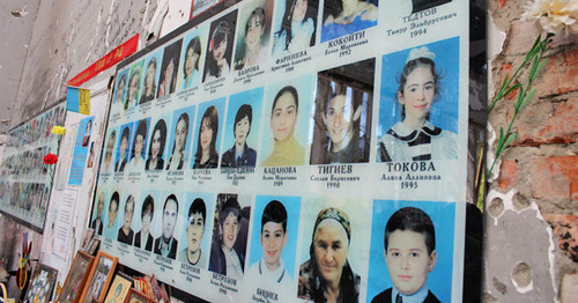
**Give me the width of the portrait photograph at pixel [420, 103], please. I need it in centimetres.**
9.8

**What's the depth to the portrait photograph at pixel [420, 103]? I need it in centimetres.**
61.4

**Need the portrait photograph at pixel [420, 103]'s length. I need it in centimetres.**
14.8

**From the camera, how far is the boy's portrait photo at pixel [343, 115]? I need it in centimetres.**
69.5

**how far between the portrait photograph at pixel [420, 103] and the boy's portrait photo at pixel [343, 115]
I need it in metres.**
0.119

